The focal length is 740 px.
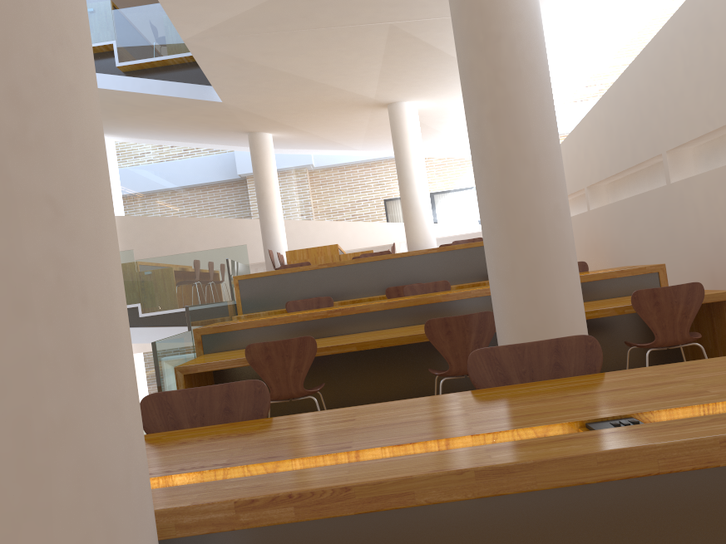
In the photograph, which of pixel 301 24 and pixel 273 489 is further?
pixel 301 24

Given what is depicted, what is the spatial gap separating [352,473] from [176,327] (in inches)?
374

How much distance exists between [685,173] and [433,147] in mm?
8685

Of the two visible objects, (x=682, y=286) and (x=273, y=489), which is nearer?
(x=273, y=489)

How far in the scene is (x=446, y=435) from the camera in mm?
1443

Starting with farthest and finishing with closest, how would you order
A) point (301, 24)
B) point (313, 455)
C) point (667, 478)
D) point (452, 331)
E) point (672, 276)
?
point (301, 24), point (672, 276), point (452, 331), point (313, 455), point (667, 478)

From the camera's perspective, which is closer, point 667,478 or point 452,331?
point 667,478

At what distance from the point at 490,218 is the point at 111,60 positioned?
29.0ft

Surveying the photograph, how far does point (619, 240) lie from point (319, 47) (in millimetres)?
3650

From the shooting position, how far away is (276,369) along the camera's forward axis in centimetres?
395

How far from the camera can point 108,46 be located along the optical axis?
34.6 ft

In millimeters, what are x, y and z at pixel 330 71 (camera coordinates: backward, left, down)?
(-8711, 385, -2380)

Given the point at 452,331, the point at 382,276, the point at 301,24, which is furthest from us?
the point at 382,276

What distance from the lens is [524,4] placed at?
3447 mm

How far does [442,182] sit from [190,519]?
14166mm

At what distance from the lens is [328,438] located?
1.57 metres

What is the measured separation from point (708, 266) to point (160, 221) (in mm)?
11544

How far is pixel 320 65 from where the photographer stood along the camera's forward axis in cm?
843

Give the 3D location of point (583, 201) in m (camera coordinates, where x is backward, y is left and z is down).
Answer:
(-9.07, -2.70, -0.87)

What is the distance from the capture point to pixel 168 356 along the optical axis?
413cm

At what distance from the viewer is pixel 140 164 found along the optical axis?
15130 mm

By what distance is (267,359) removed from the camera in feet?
12.9

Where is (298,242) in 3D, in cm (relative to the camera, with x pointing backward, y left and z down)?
(-1482, 131, -60)
